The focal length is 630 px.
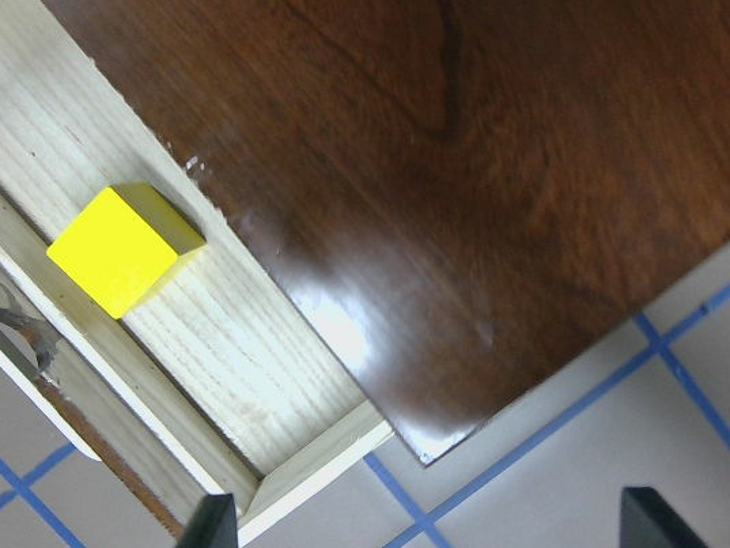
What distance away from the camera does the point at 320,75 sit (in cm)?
21.7

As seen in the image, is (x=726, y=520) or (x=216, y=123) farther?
(x=726, y=520)

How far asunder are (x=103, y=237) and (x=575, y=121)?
0.256 metres

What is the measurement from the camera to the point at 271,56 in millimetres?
217

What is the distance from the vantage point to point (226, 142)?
0.222m

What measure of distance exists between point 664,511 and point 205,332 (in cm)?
30.4

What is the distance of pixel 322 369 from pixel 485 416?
0.168 meters

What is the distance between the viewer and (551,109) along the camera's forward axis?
0.213 meters

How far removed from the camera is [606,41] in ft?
0.686

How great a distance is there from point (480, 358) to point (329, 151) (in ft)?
0.301

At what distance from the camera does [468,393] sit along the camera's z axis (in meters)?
0.231

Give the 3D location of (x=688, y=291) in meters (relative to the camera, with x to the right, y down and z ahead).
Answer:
(0.250, 0.014, 0.482)

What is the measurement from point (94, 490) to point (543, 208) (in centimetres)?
47.9

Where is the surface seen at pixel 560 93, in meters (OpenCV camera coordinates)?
(0.066, -0.061, 0.212)

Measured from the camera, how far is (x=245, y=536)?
350 millimetres

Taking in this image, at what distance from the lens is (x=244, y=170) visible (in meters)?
0.223

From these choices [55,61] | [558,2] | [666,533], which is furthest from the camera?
[55,61]

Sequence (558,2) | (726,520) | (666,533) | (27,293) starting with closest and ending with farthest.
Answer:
1. (666,533)
2. (558,2)
3. (27,293)
4. (726,520)

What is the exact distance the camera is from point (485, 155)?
21.7 centimetres

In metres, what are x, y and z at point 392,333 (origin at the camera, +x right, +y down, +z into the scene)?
(0.010, 0.022, 0.229)

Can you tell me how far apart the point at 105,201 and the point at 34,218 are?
68 mm

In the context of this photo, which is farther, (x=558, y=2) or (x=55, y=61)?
(x=55, y=61)

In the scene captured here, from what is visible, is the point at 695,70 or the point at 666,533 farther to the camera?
the point at 695,70
